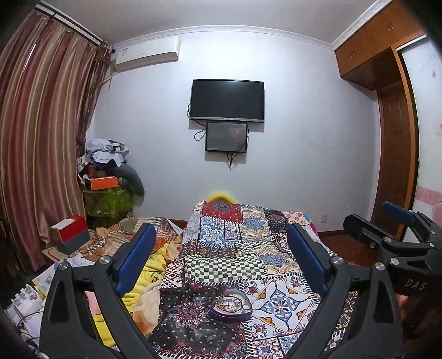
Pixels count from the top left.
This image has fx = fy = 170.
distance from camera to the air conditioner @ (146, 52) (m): 1.41
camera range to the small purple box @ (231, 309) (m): 0.32
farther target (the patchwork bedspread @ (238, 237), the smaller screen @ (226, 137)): smaller screen
